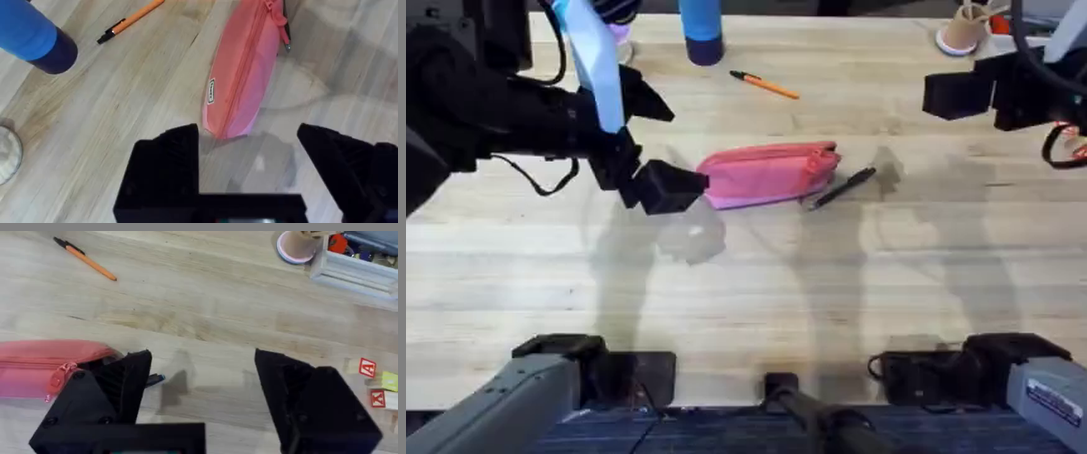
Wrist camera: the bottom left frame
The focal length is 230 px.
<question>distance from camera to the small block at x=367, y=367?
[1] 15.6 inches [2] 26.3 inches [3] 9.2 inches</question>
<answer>1</answer>
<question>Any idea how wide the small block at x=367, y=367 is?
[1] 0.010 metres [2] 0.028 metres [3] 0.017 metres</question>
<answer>2</answer>
